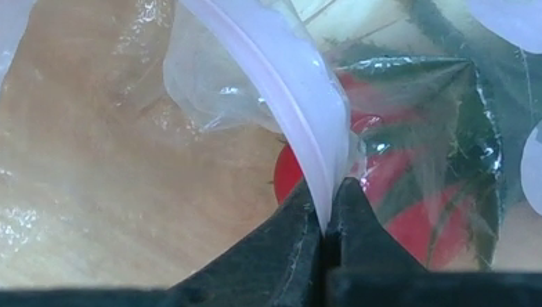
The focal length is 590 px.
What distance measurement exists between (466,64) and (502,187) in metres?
0.03

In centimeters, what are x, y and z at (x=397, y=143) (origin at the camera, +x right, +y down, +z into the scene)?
(3.2, -0.3, 14.5)

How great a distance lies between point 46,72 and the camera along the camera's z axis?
0.27 meters

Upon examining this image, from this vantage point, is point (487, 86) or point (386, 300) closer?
point (386, 300)

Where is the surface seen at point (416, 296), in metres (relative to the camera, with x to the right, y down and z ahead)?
(0.008, 0.008, 0.033)

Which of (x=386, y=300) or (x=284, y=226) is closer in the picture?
(x=386, y=300)

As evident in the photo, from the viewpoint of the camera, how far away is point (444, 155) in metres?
0.14

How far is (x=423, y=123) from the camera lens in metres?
0.14

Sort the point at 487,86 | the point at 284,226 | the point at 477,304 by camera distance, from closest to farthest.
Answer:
the point at 477,304
the point at 284,226
the point at 487,86

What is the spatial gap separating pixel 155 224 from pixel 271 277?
0.599 ft

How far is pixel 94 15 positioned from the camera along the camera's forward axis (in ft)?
0.88

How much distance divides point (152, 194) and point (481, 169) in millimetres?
158

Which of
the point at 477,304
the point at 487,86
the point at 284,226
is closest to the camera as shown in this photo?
the point at 477,304

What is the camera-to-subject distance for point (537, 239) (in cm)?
14.6

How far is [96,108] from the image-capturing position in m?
0.27

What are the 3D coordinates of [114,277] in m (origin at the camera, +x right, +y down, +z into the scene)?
(-0.063, 0.050, 0.259)

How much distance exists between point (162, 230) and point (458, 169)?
15.2 centimetres

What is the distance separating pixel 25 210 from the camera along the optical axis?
260 mm

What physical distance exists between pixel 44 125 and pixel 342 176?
0.18 meters

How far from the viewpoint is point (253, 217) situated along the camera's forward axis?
0.865 ft

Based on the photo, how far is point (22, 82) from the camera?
10.40 inches

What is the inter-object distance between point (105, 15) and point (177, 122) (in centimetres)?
5.6

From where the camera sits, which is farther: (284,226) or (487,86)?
(487,86)
